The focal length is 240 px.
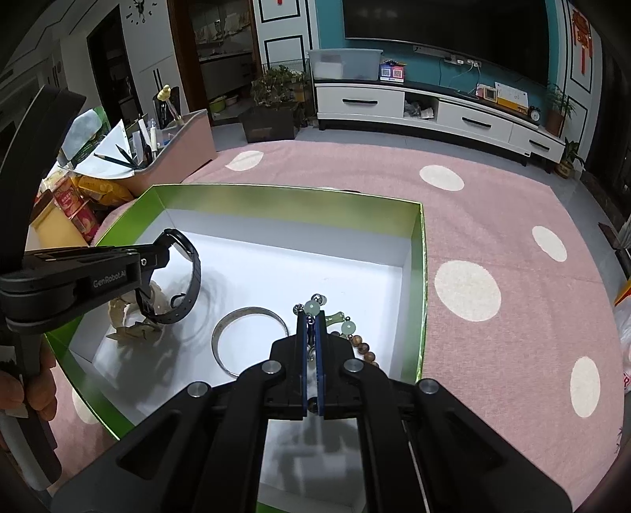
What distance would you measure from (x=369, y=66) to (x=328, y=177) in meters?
1.45

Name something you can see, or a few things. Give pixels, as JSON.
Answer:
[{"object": "jade bead bracelet", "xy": [346, 326]}]

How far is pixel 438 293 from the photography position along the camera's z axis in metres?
0.19

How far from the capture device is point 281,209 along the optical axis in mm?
200

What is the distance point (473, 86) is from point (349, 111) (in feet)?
3.42

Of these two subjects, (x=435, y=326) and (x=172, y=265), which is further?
(x=172, y=265)

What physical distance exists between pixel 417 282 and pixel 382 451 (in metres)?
0.10

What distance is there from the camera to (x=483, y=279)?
7.60 inches

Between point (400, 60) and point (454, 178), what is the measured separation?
5.530 ft

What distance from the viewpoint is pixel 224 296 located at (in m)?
0.21

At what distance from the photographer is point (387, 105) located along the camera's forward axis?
4.367 feet

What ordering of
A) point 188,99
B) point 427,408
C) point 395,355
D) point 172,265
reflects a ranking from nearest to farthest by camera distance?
point 427,408
point 395,355
point 172,265
point 188,99

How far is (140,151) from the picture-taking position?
1.031 ft

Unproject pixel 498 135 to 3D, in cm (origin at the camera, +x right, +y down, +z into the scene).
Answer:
(131.0, -85.3, 116.9)

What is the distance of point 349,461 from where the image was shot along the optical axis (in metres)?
0.11

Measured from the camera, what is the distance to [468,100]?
109.9 centimetres

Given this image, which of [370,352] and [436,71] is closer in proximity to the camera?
[370,352]

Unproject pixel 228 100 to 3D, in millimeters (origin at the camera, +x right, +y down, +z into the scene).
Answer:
(-1127, -2098, 2649)
